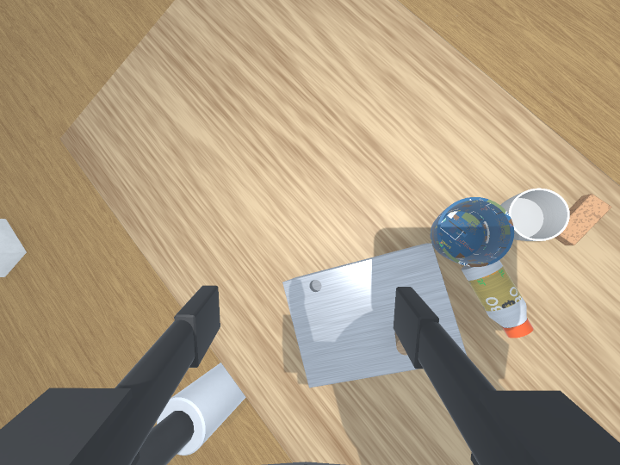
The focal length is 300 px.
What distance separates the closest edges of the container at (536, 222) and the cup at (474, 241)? 11 millimetres
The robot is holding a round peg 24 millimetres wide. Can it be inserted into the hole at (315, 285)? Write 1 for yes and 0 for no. 0
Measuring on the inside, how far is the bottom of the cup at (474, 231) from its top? 77 millimetres
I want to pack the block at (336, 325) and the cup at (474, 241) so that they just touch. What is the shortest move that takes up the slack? 5 millimetres
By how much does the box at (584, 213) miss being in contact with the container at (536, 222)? 6 millimetres
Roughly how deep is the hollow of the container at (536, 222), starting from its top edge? 48 millimetres
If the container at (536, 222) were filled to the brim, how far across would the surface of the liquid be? 56 millimetres
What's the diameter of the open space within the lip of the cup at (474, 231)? 70 millimetres
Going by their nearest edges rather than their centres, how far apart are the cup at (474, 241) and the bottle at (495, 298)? 4 millimetres
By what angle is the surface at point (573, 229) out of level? 0°
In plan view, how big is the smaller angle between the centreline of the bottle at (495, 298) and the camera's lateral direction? 62°
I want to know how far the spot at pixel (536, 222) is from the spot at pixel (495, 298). 118 millimetres
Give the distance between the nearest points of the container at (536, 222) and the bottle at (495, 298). 29 millimetres
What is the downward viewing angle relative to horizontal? 76°
